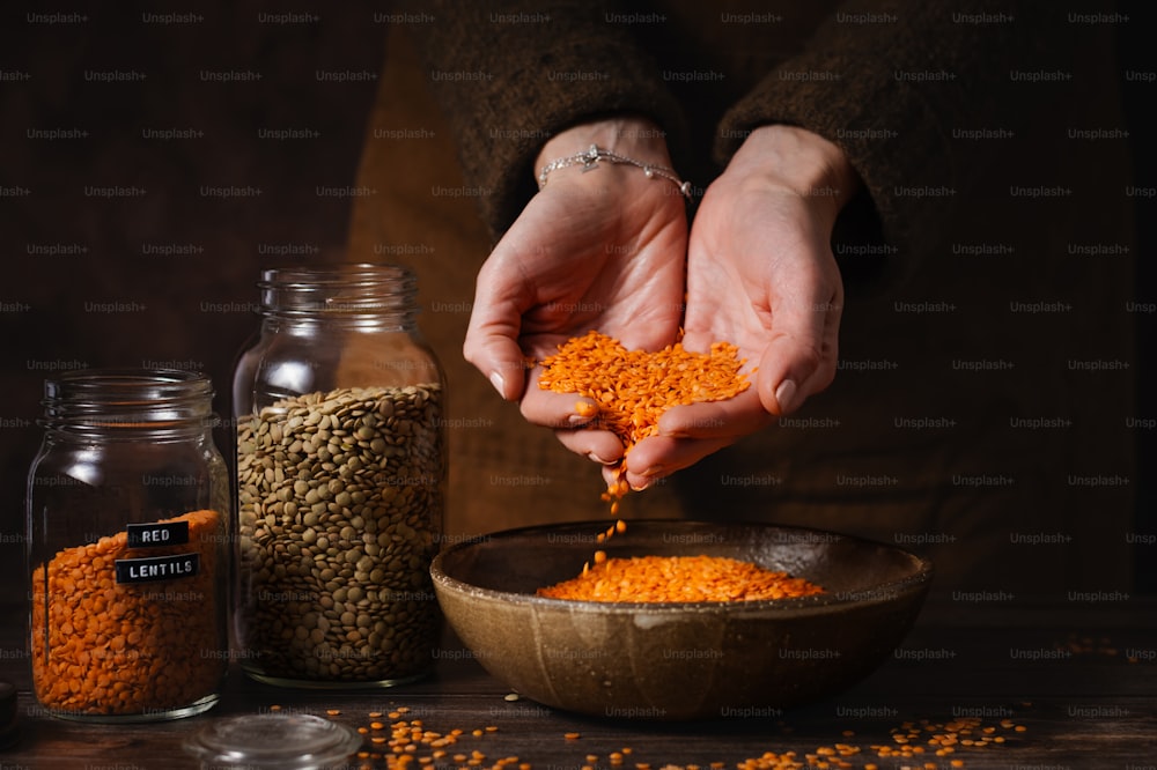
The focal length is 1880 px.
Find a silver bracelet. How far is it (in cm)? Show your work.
Pixel: (611, 157)
Opposite edges: (544, 165), (690, 183)
Size in pixels = sqrt((690 - 544)**2 + (183 - 165)**2) = 147 px
Real size ~ 7.0 cm
Distance from the camera = focal length * real size / size in pixels = 1880 * 7.0 / 147 = 89.5 cm
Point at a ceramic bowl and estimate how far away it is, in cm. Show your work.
Pixel: (684, 631)
Opposite edges: (448, 617), (913, 621)
Size in pixels = sqrt((913 - 448)**2 + (621 - 617)**2) = 465 px
Real size ~ 17.3 cm
Distance from the camera = focal length * real size / size in pixels = 1880 * 17.3 / 465 = 69.9 cm
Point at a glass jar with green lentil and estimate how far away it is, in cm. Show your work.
Pixel: (337, 480)
Opposite edges: (337, 685), (340, 268)
Size in pixels = sqrt((340 - 337)**2 + (685 - 268)**2) = 417 px
Real size ~ 16.9 cm
Distance from the camera = focal length * real size / size in pixels = 1880 * 16.9 / 417 = 76.2 cm
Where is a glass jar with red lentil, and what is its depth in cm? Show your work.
Pixel: (130, 547)
Opposite edges: (126, 720), (130, 370)
Size in pixels = sqrt((130 - 126)**2 + (720 - 370)**2) = 350 px
Real size ~ 13.5 cm
Distance from the camera = focal length * real size / size in pixels = 1880 * 13.5 / 350 = 72.5 cm
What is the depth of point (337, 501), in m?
0.752
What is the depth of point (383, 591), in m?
0.762
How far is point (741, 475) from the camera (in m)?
1.011
